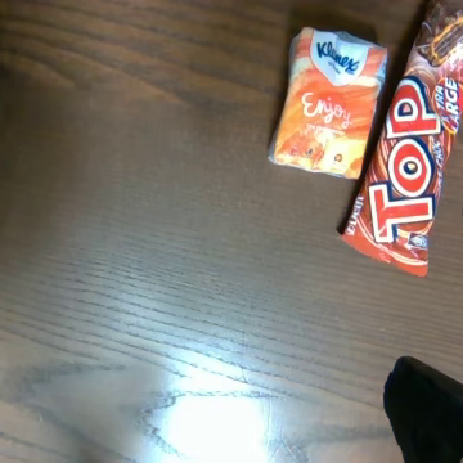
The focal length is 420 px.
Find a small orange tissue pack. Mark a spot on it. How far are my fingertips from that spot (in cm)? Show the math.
Where the fingertips would meet: pixel (180, 380), depth ≈ 9.5 cm
Small orange tissue pack: pixel (326, 100), depth ≈ 22.6 cm
Forward = object depth - fingertip depth = 22.6 - 9.5 = 13.1 cm
Right of the fingertips ≈ 7.8 cm
Down from the fingertips ≈ -10.5 cm
Straight-line distance = √(forward² + right² + down²) = √(13.1² + 7.8² + (-10.5)²) = 18.5 cm
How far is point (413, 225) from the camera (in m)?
0.235
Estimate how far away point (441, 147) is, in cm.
23.6
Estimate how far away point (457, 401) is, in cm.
7.2
